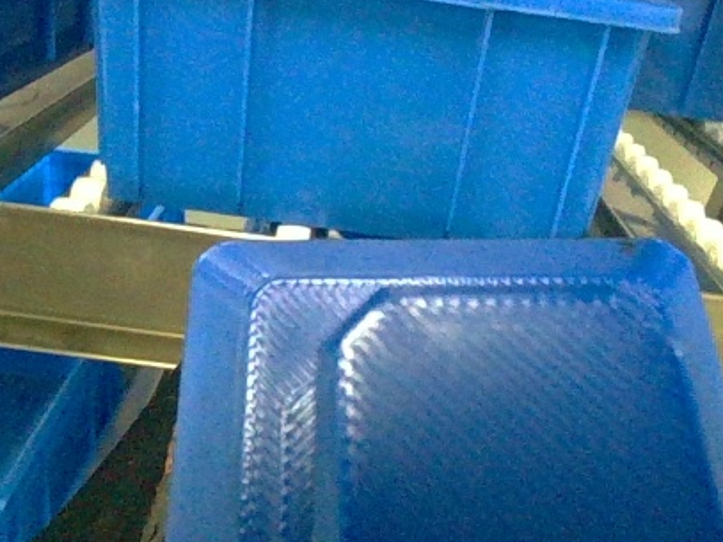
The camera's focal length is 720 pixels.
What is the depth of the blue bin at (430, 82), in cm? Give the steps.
Real span ≈ 30.8 cm
Edge pixels: (98, 52), (625, 101)
Span in pixels = sqrt((625 - 98)^2 + (101 - 52)^2) = 529 px
Depth = focal length * real span / span in pixels = 720 * 30.8 / 529 = 41.9 cm
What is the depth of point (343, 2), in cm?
39.8
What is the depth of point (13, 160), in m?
0.508
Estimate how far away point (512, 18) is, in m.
0.397
